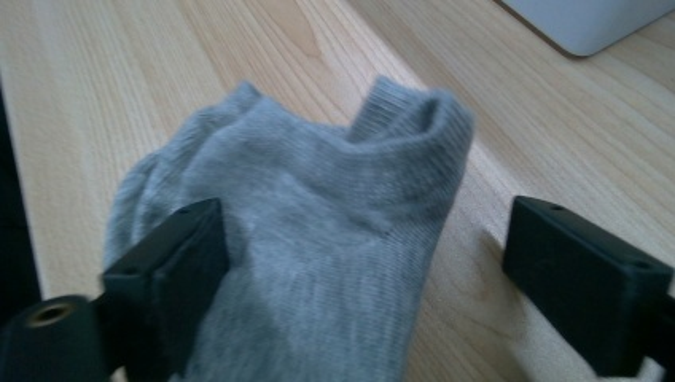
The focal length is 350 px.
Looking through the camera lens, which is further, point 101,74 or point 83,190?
point 101,74

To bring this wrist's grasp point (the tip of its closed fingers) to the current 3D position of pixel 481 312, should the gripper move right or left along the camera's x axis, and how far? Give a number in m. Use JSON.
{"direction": "right", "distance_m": 0.032}

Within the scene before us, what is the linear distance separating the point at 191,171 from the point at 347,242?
0.161 ft

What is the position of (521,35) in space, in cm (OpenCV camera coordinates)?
(7.3, -6.1, 13.5)

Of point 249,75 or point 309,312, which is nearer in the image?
point 309,312

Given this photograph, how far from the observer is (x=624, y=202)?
10.6 centimetres

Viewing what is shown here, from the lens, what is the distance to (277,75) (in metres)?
0.138

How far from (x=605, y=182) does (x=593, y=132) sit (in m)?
0.018

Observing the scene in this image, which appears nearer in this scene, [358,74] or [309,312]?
[309,312]

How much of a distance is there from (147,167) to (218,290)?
0.044 metres

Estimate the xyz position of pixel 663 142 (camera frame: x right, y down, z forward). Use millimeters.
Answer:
(107, -16, 113)

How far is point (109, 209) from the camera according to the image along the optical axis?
121mm

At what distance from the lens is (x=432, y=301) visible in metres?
0.100

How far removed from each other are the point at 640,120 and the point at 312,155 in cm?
11.2

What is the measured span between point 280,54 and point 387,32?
45 millimetres

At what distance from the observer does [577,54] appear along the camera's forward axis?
12.4 cm

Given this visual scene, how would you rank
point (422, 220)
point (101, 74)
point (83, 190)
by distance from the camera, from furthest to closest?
1. point (101, 74)
2. point (83, 190)
3. point (422, 220)

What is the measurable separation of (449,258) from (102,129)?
0.450ft

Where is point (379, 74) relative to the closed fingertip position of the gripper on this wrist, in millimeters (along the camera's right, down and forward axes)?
(8, -52, 22)

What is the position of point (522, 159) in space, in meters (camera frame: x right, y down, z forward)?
(0.062, -0.010, 0.114)

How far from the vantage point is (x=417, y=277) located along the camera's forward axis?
3.39 inches

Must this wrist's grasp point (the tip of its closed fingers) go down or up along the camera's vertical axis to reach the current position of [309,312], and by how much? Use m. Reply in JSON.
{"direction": "down", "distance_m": 0.023}

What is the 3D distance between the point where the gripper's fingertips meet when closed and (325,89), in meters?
0.052

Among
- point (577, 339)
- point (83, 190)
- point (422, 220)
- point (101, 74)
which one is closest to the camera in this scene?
point (577, 339)

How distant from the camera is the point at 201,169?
0.098 meters

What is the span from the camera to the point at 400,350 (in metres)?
0.080

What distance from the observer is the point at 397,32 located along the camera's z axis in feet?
0.466
